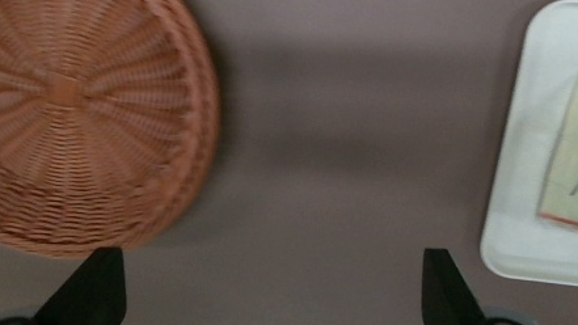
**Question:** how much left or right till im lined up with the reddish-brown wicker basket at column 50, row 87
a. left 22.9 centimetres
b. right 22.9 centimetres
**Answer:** a. left 22.9 centimetres

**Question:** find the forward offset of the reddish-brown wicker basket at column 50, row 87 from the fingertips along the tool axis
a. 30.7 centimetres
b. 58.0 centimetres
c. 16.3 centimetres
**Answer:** a. 30.7 centimetres

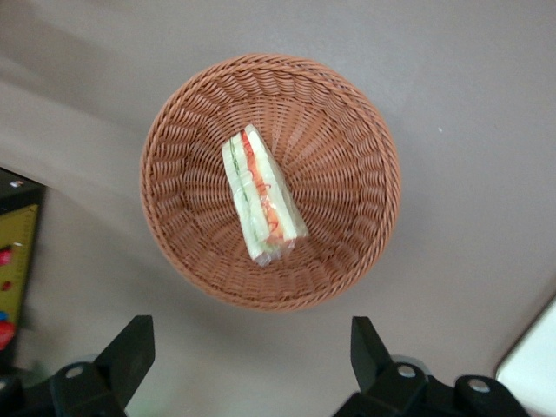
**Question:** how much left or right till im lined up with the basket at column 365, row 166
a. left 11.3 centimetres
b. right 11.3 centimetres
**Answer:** b. right 11.3 centimetres

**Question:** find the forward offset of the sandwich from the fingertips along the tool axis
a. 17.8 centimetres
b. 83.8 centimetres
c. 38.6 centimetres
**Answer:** a. 17.8 centimetres

